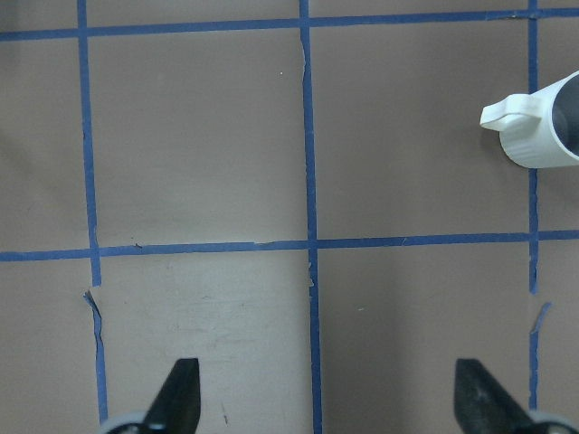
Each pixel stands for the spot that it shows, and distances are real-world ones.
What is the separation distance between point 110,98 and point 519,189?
1.499ft

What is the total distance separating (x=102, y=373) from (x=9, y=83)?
338mm

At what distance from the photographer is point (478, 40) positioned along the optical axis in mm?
449

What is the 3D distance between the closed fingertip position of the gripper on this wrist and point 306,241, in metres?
0.304

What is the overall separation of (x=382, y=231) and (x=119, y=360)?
327mm

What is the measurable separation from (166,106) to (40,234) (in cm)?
20.1

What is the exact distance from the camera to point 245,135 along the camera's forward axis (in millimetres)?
458

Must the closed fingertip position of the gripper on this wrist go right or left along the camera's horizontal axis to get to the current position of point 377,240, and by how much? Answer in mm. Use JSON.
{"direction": "right", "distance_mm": 82}

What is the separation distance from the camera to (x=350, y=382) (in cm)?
47.0

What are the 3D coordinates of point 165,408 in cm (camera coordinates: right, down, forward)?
(-3.4, 5.1, 11.3)

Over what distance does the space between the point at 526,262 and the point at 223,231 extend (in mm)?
336

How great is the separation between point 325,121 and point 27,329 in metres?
0.407

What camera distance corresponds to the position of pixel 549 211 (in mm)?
458

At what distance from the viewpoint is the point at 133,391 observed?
1.553 feet

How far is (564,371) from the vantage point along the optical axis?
466 millimetres

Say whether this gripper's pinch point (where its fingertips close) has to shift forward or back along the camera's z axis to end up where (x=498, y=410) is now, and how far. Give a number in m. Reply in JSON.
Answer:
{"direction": "back", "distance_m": 0.045}

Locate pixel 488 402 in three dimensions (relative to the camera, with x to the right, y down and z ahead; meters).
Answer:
(0.057, 0.053, 0.120)

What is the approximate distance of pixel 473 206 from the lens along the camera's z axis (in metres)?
0.459

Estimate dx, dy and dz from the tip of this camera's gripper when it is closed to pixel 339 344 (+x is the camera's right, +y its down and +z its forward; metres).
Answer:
(0.041, 0.084, 0.308)

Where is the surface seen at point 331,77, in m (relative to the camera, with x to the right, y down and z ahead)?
(0.043, -0.153, 0.454)

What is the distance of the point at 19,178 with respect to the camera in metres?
0.463

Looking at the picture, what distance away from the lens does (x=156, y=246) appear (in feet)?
1.527
